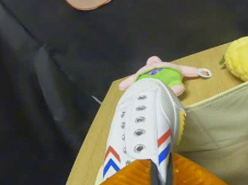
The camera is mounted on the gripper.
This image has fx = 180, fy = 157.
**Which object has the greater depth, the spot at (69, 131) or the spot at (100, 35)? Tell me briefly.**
It's the spot at (69, 131).

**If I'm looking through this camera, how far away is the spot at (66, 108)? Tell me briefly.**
It's about 88.0 centimeters away.

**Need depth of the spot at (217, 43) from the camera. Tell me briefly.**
Maybe 61.3 centimeters.

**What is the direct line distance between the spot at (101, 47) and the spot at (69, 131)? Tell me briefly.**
~44.9 centimeters

